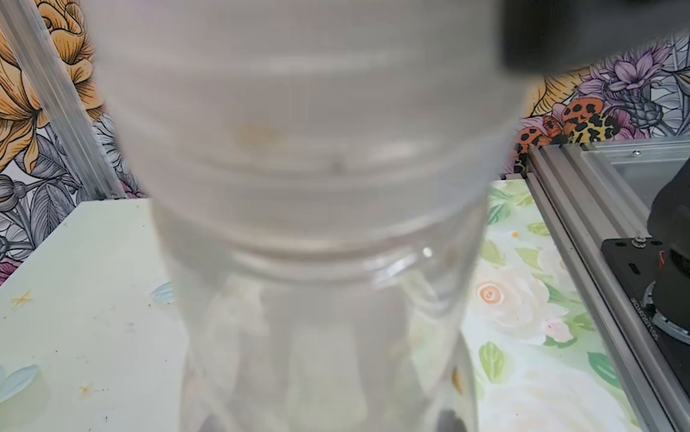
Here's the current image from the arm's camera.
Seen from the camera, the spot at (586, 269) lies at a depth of 44.5 cm.
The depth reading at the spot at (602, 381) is 35.1 cm.
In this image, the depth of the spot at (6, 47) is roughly 56.3 cm.
